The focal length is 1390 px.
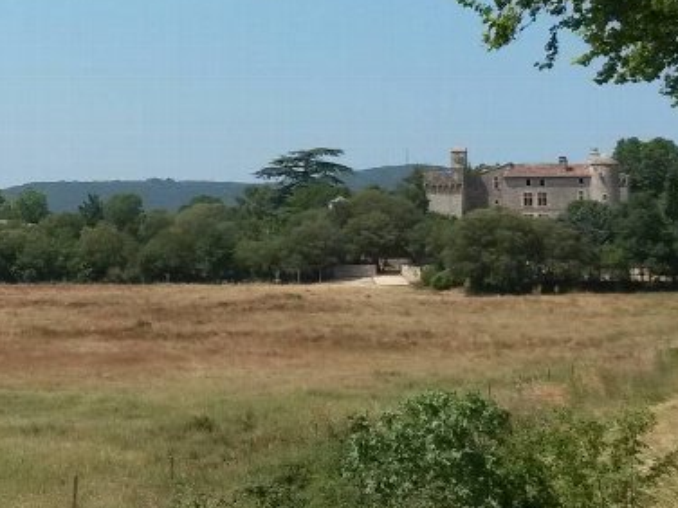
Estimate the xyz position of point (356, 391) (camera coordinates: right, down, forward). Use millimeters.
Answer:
(470, 4549, 47015)

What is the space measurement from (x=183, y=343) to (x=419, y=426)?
52.0 m

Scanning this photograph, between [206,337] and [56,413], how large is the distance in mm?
31491

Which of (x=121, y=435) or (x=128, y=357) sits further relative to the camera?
(x=128, y=357)

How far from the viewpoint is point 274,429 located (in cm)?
3604

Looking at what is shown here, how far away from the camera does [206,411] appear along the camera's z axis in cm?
4127

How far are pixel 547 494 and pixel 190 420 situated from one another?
2269cm

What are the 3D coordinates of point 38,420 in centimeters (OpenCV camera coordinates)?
(-858, 481, 3929)

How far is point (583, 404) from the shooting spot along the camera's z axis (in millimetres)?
36504

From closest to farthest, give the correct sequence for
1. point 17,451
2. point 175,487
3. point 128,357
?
1. point 175,487
2. point 17,451
3. point 128,357

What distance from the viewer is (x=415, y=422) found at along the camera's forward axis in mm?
19315

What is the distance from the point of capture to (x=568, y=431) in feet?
58.3

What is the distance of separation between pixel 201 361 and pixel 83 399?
16.2 meters

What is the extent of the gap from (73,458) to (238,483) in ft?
23.2

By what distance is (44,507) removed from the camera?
2493cm

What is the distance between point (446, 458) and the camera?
59.2 feet

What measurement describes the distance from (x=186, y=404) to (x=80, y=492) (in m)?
17.4

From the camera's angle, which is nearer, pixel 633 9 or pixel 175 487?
pixel 633 9

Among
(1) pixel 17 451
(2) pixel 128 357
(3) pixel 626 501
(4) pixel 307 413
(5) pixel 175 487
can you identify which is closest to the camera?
(3) pixel 626 501

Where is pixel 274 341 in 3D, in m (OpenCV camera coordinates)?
(-3.34, 4.44, 71.38)

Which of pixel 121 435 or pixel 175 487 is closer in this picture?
pixel 175 487

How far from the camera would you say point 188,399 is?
151ft

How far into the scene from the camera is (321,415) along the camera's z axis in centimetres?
3831
